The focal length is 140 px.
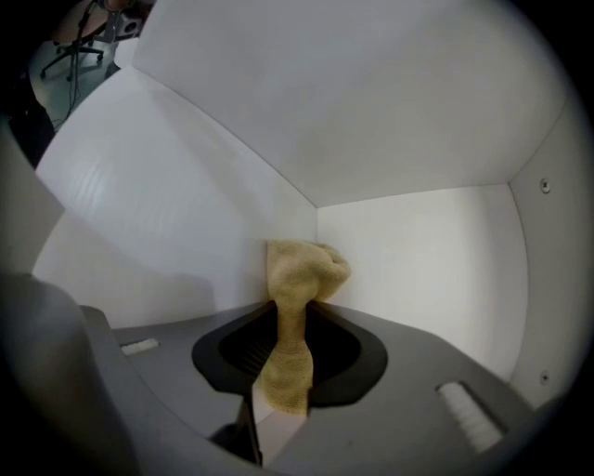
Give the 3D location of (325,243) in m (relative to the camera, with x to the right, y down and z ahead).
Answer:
(0.041, 0.011, 0.194)

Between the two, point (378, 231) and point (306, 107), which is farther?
point (378, 231)

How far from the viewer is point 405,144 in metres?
0.085

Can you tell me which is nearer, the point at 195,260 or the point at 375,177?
the point at 195,260

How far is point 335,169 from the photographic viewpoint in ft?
0.420

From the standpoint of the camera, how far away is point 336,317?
0.248ft

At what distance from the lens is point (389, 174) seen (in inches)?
4.80

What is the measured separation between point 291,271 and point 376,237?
119 millimetres

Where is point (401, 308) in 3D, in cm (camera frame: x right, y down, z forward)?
(11.7, 8.1, 12.4)

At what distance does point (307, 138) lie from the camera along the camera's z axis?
97 mm

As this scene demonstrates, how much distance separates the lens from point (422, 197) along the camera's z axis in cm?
13.3

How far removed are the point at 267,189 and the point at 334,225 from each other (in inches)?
4.29

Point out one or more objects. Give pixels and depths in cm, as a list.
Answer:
- cloth (302, 271): 10.0 cm

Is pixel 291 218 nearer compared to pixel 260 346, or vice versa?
pixel 260 346

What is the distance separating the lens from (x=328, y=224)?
19.8cm

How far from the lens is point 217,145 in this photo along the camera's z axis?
81mm

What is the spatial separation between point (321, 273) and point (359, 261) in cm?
8.7

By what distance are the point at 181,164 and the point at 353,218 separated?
18.5 cm
